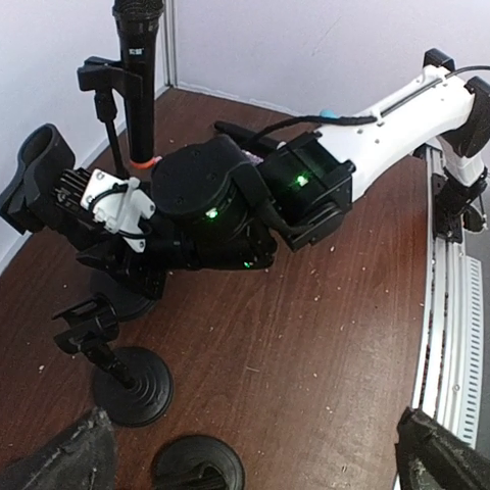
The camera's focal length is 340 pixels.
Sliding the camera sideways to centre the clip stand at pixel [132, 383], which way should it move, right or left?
left

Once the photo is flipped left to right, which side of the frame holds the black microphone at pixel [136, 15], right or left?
right

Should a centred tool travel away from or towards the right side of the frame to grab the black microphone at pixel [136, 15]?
away from

